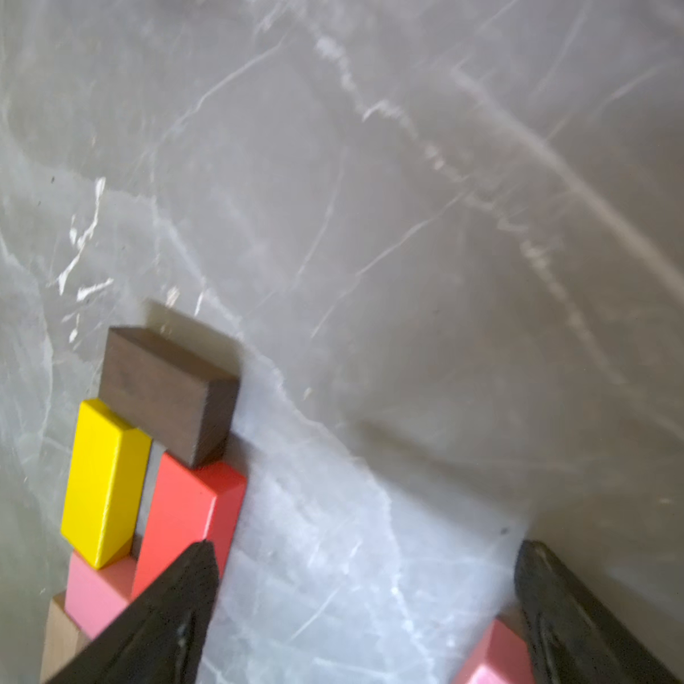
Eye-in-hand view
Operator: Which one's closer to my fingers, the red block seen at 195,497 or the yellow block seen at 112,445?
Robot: The red block
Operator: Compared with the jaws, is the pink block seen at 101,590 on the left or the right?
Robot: Left
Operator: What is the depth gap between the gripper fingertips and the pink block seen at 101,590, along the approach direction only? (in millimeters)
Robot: About 35 mm
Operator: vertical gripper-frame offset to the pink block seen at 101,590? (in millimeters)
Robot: Down by 66 mm
